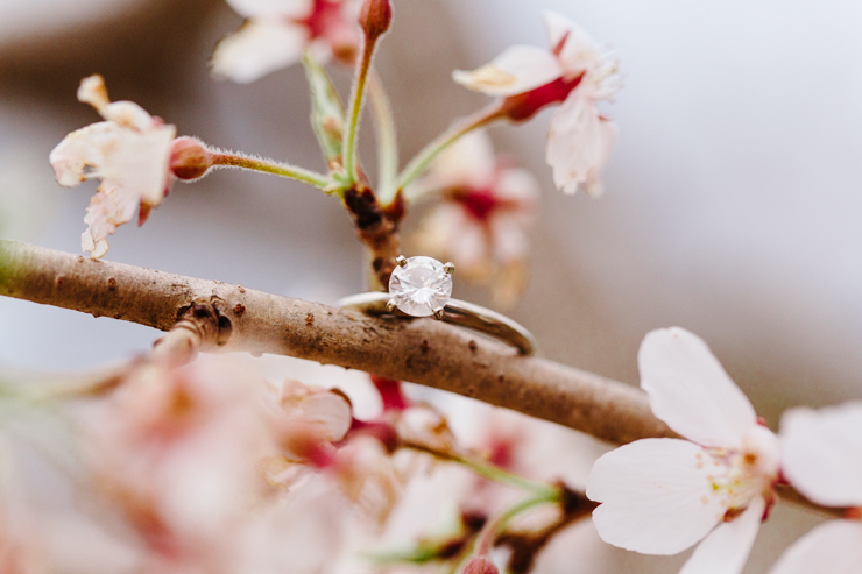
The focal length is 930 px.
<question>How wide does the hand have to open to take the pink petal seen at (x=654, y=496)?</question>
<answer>1.0 cm</answer>
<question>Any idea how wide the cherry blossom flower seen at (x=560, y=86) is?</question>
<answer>1.7 cm</answer>
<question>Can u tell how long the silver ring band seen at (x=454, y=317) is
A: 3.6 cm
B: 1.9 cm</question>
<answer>B</answer>
